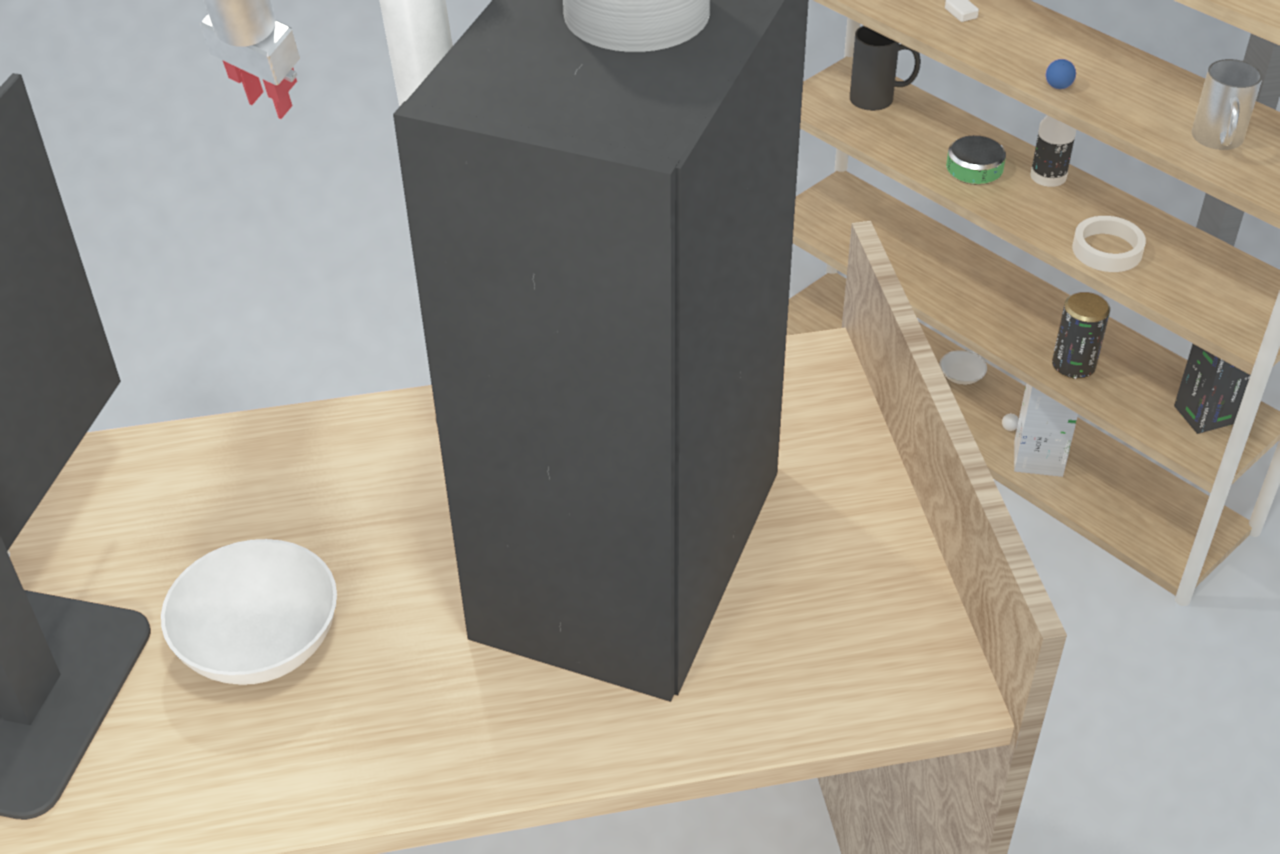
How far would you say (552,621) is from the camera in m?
1.402

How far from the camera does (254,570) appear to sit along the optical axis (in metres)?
1.495

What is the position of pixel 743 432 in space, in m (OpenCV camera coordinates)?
(0.089, 0.005, 1.409)

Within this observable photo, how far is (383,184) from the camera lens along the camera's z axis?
324.3 cm

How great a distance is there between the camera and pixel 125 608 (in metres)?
1.490

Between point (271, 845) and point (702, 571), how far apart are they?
1.369ft

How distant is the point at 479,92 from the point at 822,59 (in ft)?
8.411

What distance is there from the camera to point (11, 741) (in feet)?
4.551

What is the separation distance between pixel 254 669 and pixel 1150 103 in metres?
1.405

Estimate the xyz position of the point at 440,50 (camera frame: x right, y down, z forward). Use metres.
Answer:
(-0.154, -0.290, 1.263)

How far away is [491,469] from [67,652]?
45.5 cm

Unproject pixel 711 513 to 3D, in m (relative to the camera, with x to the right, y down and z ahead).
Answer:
(0.060, 0.072, 1.368)

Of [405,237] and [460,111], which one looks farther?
[405,237]

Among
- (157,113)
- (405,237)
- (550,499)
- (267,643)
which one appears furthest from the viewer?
(157,113)

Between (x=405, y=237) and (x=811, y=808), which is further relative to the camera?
(x=405, y=237)

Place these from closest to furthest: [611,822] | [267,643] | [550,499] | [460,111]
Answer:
[460,111]
[550,499]
[267,643]
[611,822]

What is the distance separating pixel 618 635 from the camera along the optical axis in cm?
138.0

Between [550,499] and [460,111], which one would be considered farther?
[550,499]

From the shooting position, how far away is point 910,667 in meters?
1.441

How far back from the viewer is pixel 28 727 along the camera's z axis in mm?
1397

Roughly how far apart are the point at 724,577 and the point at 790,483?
0.157 metres

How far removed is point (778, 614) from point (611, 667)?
6.69 inches

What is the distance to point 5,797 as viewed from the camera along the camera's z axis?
134.8cm
